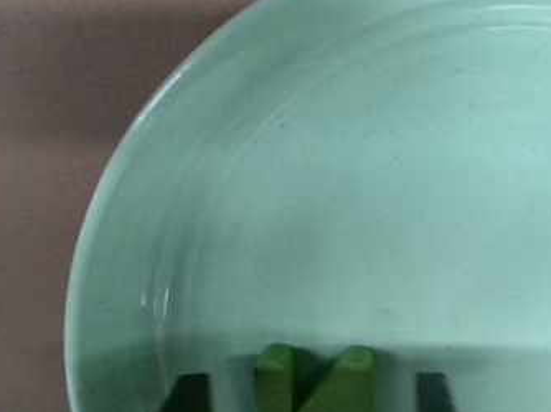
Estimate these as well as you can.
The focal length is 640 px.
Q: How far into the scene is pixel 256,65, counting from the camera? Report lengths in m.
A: 0.128 meters
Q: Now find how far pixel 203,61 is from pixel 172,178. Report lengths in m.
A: 0.031 meters
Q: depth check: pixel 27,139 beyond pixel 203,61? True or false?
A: true
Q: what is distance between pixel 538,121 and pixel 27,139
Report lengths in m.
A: 0.121 meters
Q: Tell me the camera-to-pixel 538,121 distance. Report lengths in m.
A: 0.136 meters
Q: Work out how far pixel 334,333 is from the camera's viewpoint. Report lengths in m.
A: 0.162 meters
